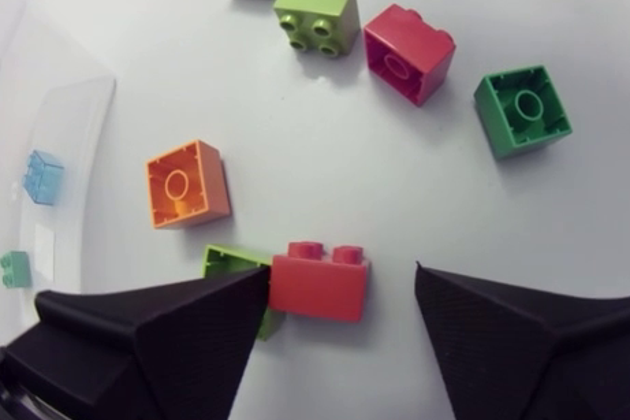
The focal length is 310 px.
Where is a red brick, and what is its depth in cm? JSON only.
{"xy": [319, 283], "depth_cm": 9.7}
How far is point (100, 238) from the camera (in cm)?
14.7
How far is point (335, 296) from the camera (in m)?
0.10
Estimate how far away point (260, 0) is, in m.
0.15
